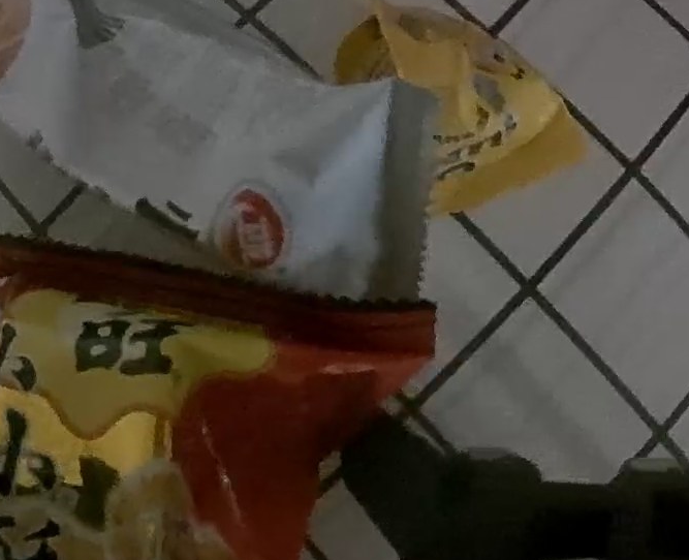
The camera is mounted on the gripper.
What's the distance to pixel [59, 115] from the camera position? Reply in plain English.
Depth: 132 millimetres.
What's the distance to pixel [50, 317] from the camera position? Reply in plain English.
Depth: 120 millimetres.
What's the distance to pixel [445, 493] from the camera position? Reply in plain English.
Depth: 96 millimetres.
What's the distance to pixel [310, 263] from the camera position? Reply in plain English.
Depth: 125 millimetres.
